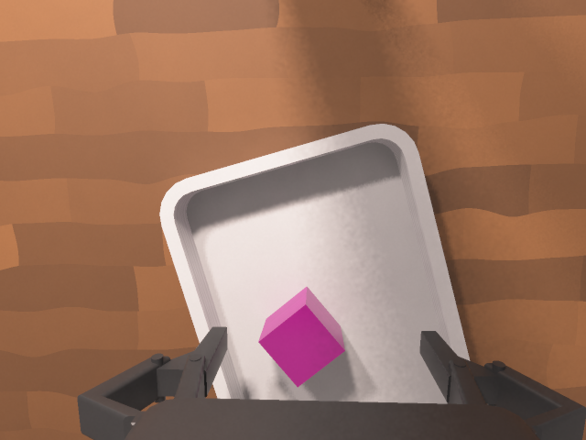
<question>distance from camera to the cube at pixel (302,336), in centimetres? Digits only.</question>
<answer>18.3</answer>
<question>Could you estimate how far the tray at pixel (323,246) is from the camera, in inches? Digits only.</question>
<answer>8.2</answer>
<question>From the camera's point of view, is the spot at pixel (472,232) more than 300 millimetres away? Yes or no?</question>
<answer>No.</answer>
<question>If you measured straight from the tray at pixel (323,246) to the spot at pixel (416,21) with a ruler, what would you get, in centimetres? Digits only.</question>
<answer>13.1</answer>
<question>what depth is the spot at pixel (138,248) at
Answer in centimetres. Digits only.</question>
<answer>21.8</answer>
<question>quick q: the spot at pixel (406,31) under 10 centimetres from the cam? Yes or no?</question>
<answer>No.</answer>
